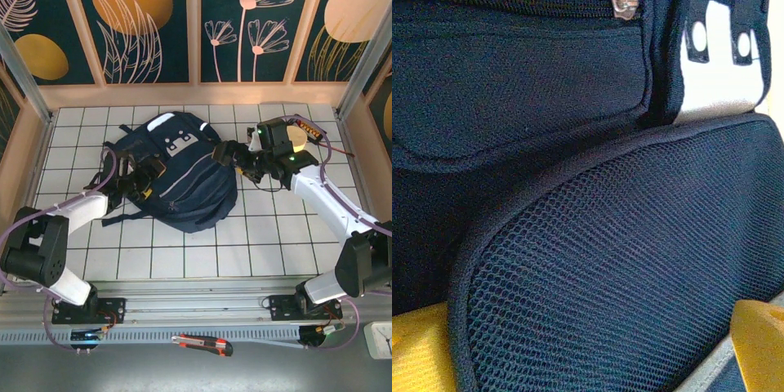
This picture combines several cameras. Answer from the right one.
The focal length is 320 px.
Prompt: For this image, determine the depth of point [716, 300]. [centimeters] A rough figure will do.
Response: 15 centimeters

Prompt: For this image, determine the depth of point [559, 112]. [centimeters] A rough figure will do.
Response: 10 centimeters

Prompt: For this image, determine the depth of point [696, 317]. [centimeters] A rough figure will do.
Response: 14 centimeters

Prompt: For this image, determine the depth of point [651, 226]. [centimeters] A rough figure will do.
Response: 12 centimeters

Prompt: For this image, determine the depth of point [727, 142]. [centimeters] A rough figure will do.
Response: 16 centimeters

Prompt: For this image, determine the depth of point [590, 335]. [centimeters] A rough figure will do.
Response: 10 centimeters

